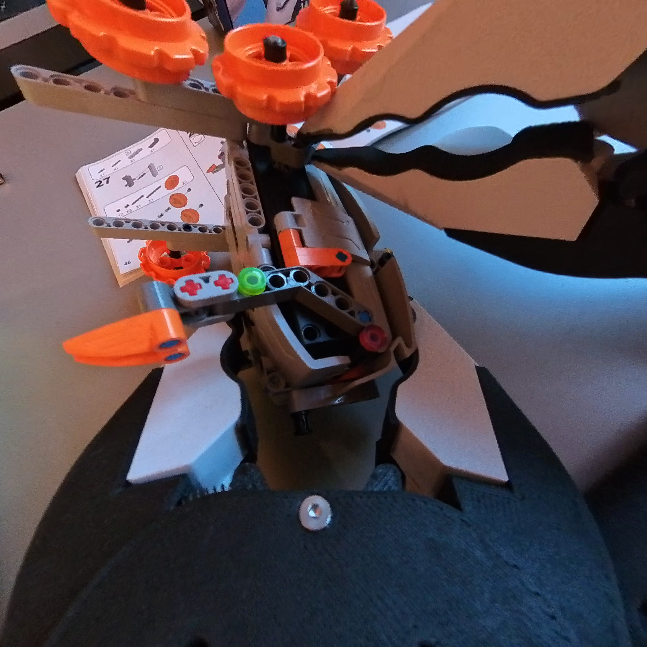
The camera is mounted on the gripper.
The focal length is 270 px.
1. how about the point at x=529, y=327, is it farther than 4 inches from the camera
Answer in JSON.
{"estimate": true}
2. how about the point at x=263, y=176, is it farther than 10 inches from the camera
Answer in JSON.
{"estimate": false}
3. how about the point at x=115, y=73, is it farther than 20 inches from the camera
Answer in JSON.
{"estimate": false}
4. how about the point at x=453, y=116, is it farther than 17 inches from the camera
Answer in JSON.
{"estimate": false}
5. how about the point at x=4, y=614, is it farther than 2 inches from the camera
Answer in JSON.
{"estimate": true}
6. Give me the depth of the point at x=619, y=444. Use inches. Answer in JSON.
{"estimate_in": 5.2}
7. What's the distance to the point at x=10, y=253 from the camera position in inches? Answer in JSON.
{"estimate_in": 7.9}
